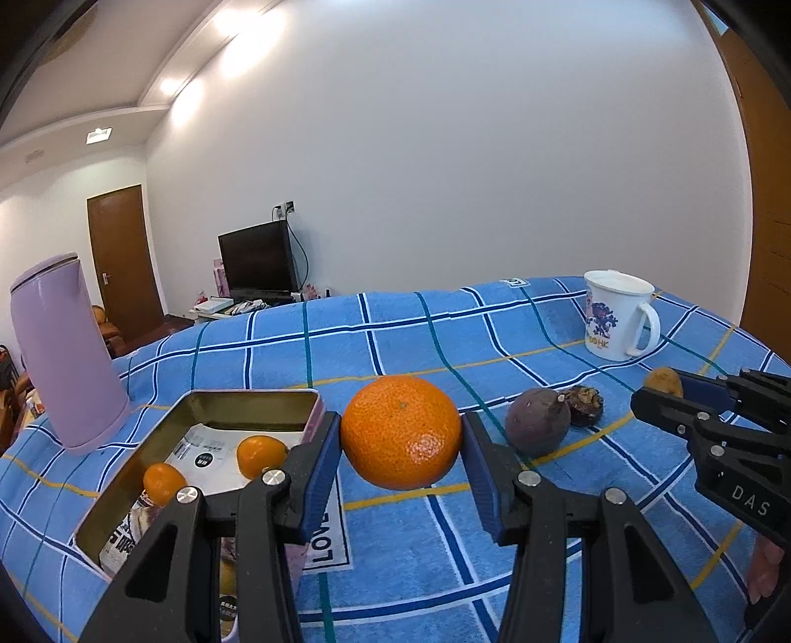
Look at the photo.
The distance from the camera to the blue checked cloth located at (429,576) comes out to 13 cm.
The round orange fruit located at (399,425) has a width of 4 cm.
